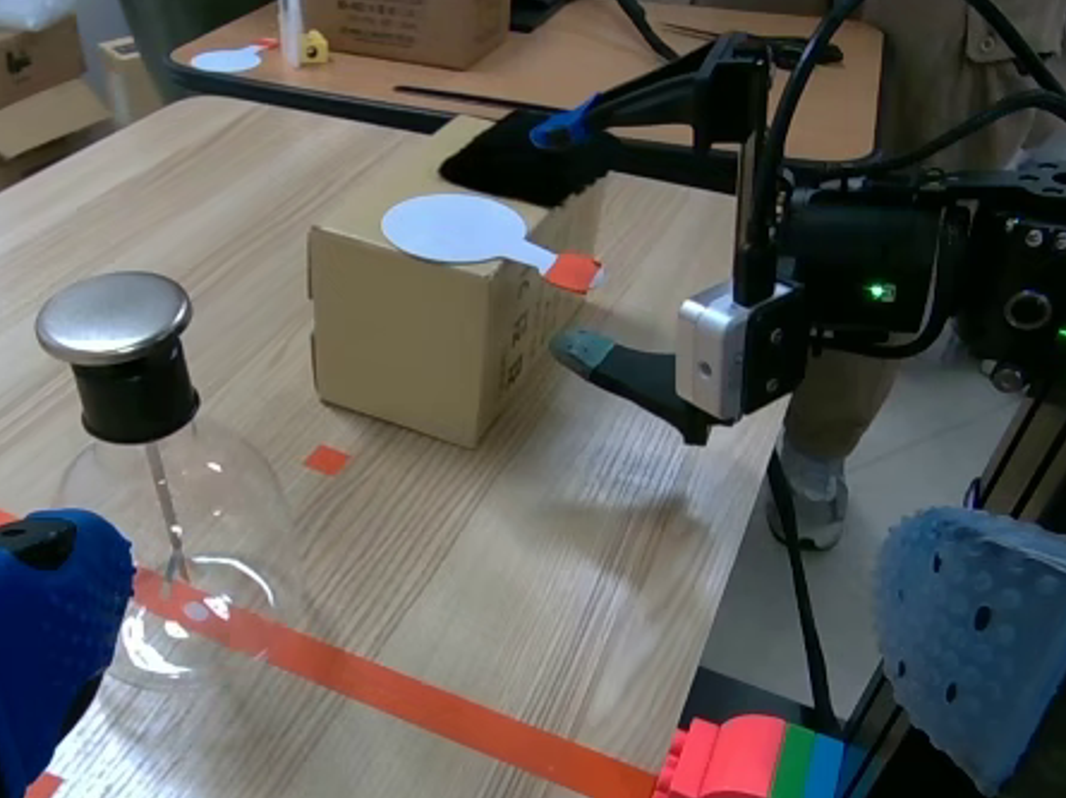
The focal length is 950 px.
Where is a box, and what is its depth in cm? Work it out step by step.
Location: (425, 343)
Edge pixels: (361, 180), (491, 423)
Span in pixels = √((491 − 361)² + (423 − 180)²) = 276 px
Actual span ≈ 14.3 cm
Depth = focal length × actual span / span in pixels = 950 × 14.3 / 276 = 49.2 cm
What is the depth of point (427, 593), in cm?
42.5
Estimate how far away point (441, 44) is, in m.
0.914
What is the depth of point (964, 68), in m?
1.076
